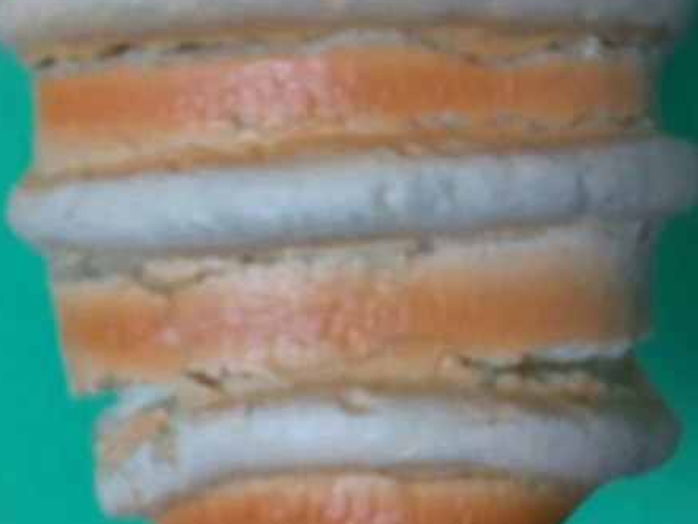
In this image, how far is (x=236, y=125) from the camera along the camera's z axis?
0.253 ft

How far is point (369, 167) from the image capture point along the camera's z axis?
74mm

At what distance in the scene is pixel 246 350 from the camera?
3.05 inches

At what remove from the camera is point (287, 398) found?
0.249ft

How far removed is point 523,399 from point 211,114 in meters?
0.034

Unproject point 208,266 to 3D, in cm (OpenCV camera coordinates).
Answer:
(-1.2, 0.0, 7.9)

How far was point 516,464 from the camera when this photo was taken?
0.251 feet

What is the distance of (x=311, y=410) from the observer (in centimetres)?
7.5

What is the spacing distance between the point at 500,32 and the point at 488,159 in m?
0.011

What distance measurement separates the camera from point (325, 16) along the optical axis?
0.246 ft

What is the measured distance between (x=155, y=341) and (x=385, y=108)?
0.027 meters

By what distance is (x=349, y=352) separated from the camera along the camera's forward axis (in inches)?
3.00

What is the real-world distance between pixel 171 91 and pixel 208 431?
0.091ft

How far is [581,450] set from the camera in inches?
3.11

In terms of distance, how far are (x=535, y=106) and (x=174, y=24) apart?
3.0 centimetres

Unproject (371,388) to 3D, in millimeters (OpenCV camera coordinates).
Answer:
(2, 10, 76)

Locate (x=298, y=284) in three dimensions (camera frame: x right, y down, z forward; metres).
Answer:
(-0.004, 0.002, 0.076)

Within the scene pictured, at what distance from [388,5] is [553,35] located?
0.049 ft
